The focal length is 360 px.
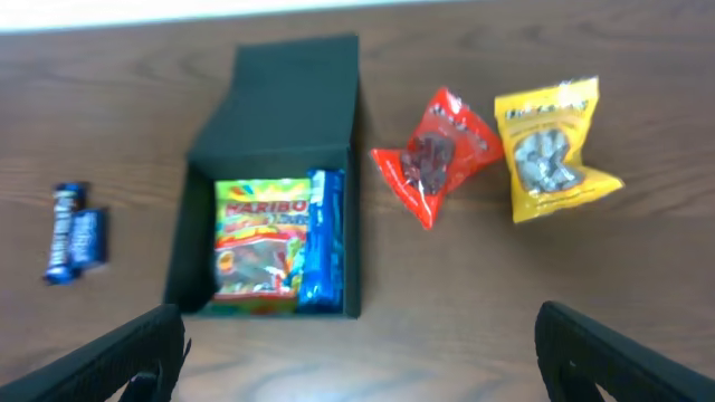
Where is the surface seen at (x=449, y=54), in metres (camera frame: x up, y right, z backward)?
(0.209, 0.138, -0.520)

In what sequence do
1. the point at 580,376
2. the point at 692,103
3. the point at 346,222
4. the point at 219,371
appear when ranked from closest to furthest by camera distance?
the point at 580,376
the point at 346,222
the point at 219,371
the point at 692,103

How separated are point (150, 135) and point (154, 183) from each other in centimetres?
8.5

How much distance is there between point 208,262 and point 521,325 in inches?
14.51

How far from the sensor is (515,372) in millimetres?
372

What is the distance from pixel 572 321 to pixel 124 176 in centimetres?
59.4

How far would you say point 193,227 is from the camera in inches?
17.04

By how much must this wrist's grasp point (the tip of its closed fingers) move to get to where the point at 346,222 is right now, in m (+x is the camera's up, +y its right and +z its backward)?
(0.010, -0.007, -0.292)

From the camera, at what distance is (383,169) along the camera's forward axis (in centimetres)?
42.1

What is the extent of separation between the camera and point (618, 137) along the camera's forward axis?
0.442 meters

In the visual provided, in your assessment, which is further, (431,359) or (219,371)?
(219,371)

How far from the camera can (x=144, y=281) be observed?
0.466 metres

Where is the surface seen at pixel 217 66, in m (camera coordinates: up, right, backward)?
(0.211, -0.218, -0.575)

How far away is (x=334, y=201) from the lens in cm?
41.8

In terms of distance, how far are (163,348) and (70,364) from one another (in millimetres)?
25

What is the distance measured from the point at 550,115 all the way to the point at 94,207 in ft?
2.041

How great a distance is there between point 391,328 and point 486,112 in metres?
0.302

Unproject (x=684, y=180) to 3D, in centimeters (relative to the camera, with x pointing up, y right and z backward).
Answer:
(2.2, 38.0, -41.3)

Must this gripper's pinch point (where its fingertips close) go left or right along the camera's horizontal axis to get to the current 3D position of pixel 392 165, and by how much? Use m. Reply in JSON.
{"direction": "right", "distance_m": 0.045}

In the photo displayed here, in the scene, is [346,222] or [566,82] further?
[566,82]

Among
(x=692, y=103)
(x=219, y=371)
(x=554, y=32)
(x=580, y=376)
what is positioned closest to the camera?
(x=580, y=376)

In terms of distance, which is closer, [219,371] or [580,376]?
[580,376]

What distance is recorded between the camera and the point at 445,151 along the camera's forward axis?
1.388 feet

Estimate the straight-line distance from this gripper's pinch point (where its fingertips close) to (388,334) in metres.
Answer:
0.331

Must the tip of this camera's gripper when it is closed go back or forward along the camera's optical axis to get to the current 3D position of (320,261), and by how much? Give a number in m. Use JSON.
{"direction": "forward", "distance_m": 0.288}

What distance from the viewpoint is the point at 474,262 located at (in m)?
0.416

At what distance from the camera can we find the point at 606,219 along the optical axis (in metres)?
0.411
